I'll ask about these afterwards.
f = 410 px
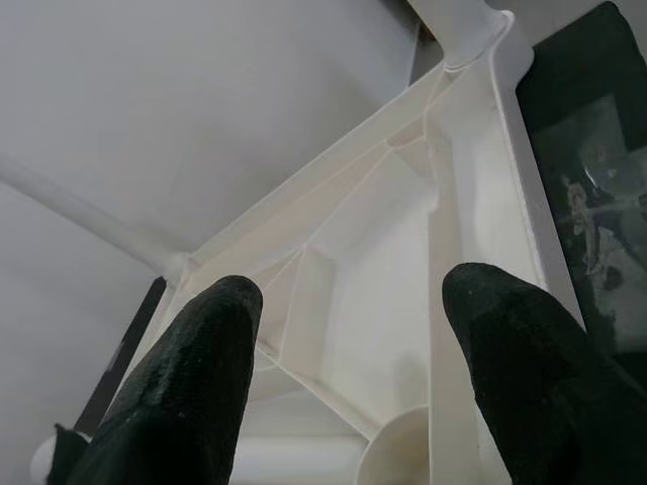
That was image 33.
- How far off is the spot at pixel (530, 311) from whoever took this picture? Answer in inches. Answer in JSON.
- {"estimate_in": 2.8}
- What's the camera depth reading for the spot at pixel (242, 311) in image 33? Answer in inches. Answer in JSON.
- {"estimate_in": 3.4}
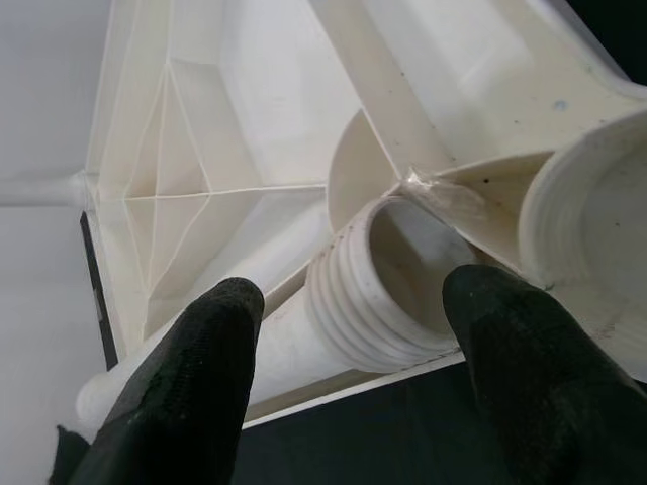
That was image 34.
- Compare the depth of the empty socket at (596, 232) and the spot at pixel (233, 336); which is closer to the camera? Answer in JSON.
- {"estimate": "spot at pixel (233, 336)"}
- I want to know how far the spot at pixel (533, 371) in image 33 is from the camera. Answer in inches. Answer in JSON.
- {"estimate_in": 2.6}
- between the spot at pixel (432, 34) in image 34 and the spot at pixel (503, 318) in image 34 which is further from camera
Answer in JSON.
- {"estimate": "spot at pixel (432, 34) in image 34"}
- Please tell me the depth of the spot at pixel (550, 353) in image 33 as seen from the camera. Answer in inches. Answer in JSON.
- {"estimate_in": 2.5}
